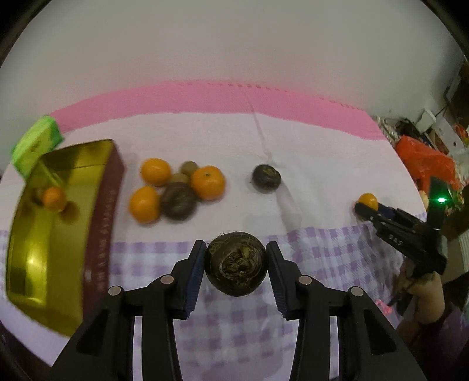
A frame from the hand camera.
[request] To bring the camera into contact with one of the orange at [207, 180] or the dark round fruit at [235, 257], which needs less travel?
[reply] The dark round fruit.
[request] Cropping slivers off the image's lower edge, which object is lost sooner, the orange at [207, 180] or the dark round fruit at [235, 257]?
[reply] The dark round fruit.
